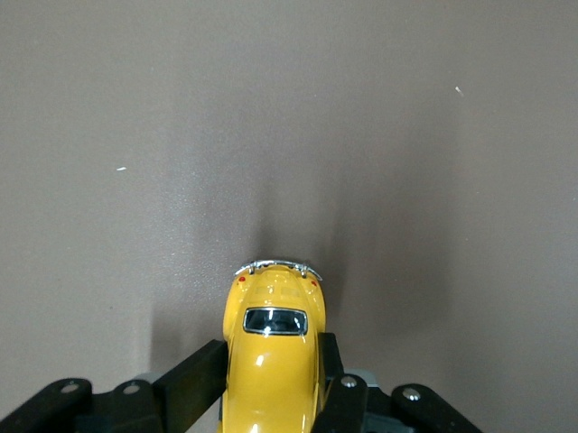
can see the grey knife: no
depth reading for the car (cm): 14.2
